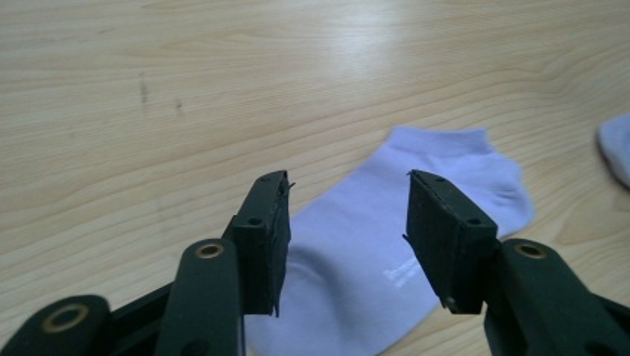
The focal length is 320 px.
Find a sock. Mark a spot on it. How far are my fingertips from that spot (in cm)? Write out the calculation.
Where the fingertips would meet: at (344, 196), depth ≈ 11.2 cm
Sock: at (357, 298), depth ≈ 14.8 cm
Forward = object depth − fingertip depth = 14.8 − 11.2 = 3.6 cm
Right of the fingertips ≈ 0.9 cm
Down from the fingertips ≈ 4.9 cm
Straight-line distance = √(forward² + right² + down²) = √(3.6² + 0.9² + 4.9²) = 6.1 cm
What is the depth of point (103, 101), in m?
0.202
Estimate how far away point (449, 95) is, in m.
0.239
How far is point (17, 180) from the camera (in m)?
0.169
